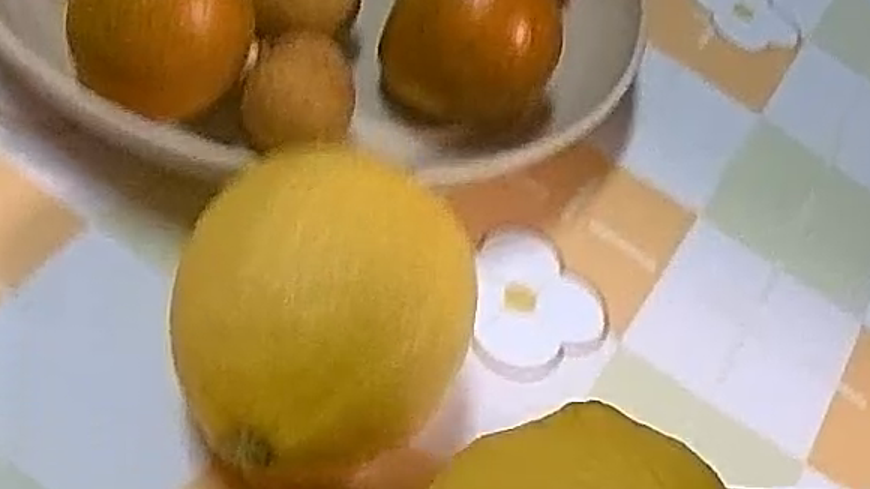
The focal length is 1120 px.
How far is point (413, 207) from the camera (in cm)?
20.7
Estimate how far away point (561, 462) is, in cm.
15.4
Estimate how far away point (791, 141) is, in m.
0.349
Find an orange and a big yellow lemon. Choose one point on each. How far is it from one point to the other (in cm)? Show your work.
Orange: pixel (158, 21), depth: about 22.5 cm
Big yellow lemon: pixel (324, 293), depth: about 19.1 cm
Difference across the image: about 7.4 cm
Depth difference = 22.5 - 19.1 = 3.4 cm
Total distance = sqrt(difference across the image^2 + depth difference^2) = sqrt(7.4^2 + 3.4^2) = 8.1 cm
